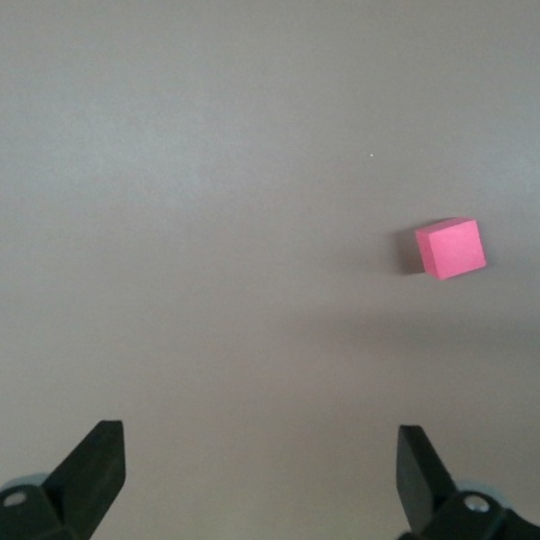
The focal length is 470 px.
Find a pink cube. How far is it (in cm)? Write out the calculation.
Pixel: (450, 243)
Opposite edges: (421, 256), (480, 239)
Apparent size = sqrt((480 - 421)^2 + (256 - 239)^2) = 61 px
Real size: about 7.2 cm
Distance = focal length * real size / apparent size = 470 * 7.2 / 61 = 55.5 cm
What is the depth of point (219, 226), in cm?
61.6
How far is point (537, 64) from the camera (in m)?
0.58
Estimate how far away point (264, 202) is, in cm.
61.0
